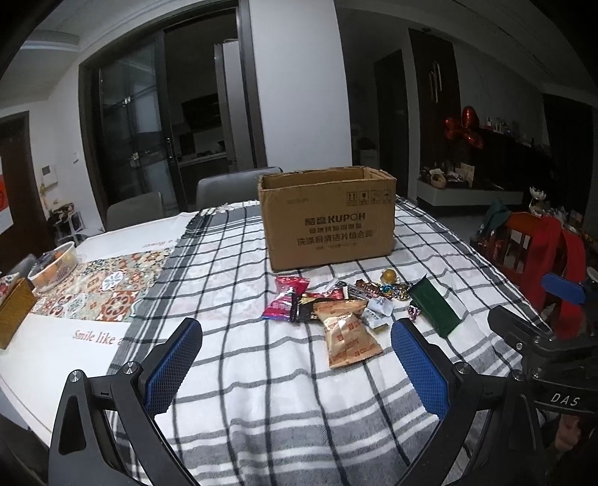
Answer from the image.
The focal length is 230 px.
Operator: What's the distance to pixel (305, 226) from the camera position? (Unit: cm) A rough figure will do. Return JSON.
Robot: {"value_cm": 38}
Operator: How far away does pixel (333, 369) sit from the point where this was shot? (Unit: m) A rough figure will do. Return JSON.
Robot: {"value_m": 0.24}
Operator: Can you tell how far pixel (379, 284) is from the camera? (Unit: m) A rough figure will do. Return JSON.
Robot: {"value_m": 0.34}
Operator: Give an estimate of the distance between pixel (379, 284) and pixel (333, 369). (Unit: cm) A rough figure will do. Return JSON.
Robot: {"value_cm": 16}
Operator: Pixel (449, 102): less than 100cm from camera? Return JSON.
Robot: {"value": false}
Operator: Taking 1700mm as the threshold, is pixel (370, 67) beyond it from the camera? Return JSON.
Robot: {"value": true}
